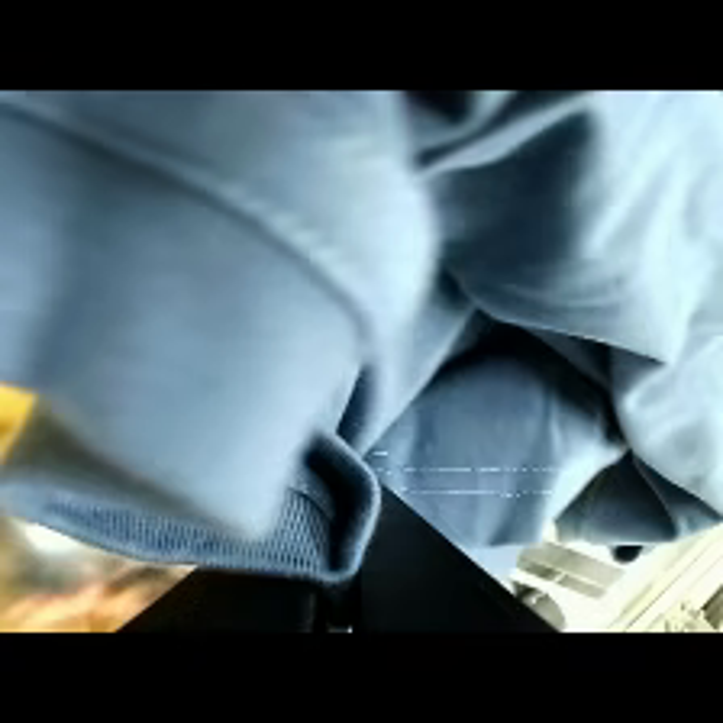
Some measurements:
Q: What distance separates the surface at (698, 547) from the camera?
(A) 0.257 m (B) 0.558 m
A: B
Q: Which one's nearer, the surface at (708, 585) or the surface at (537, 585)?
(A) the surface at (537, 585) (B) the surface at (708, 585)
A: A
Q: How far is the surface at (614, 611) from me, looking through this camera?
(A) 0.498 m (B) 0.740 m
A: A
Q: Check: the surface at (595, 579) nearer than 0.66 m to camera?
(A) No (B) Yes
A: B
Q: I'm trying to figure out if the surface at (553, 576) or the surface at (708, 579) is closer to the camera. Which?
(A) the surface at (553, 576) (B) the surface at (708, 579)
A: A
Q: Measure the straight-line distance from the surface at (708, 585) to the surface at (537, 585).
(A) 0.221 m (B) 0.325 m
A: A
